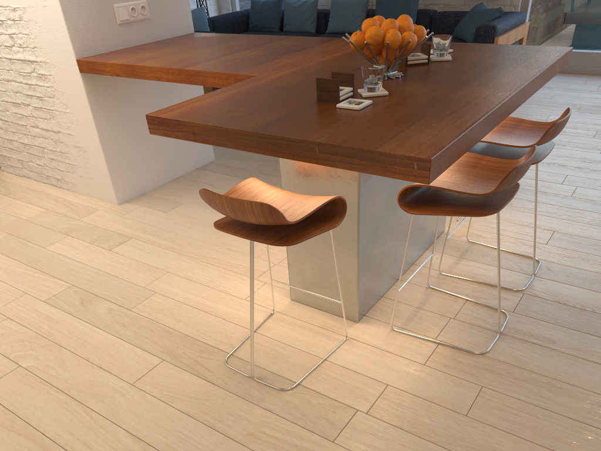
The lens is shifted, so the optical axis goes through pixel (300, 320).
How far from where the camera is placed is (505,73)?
2094 millimetres

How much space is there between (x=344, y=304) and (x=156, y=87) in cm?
229

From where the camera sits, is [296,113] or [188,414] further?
[188,414]

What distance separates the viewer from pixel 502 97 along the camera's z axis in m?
1.80

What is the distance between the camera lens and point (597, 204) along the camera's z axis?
123 inches

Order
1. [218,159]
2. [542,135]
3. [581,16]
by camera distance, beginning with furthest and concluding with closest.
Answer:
[581,16] → [218,159] → [542,135]

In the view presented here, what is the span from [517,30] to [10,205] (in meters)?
5.12

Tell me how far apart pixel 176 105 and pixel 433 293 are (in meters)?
1.41

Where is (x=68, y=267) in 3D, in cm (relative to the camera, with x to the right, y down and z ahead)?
(-131, -30, 289)

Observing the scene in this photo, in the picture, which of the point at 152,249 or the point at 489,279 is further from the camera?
the point at 152,249

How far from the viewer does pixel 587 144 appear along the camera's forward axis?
397cm

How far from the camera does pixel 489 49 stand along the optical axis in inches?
98.7

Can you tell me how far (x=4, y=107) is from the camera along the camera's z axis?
3.73m

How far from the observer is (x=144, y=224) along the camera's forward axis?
328 centimetres

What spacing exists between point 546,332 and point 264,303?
126cm

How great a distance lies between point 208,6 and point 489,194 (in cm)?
771

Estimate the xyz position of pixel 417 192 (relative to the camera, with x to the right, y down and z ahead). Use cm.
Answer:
(45, -49, 196)

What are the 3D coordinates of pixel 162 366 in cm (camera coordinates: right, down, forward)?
(-58, 19, 216)

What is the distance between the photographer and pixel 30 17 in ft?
9.98

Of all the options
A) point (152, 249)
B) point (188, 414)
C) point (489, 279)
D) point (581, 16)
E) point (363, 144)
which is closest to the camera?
point (363, 144)

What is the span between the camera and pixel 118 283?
2719 mm

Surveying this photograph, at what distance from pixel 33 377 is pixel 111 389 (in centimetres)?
37

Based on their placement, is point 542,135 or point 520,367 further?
point 542,135
